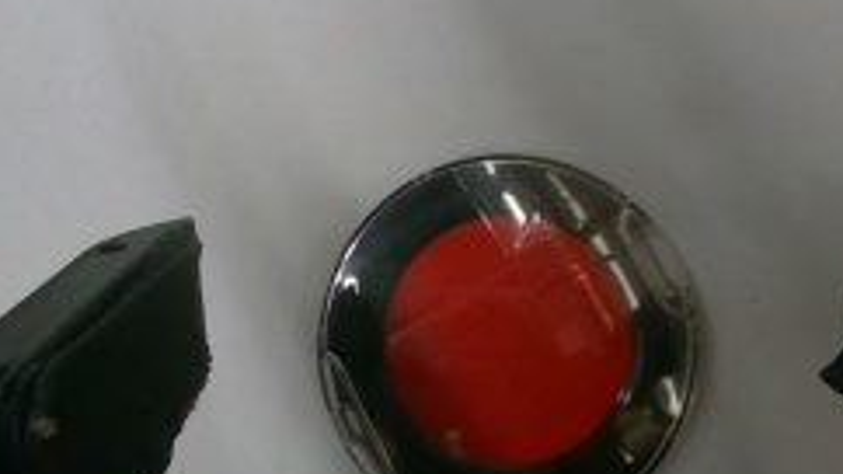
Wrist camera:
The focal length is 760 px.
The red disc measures 1.6 inches across.
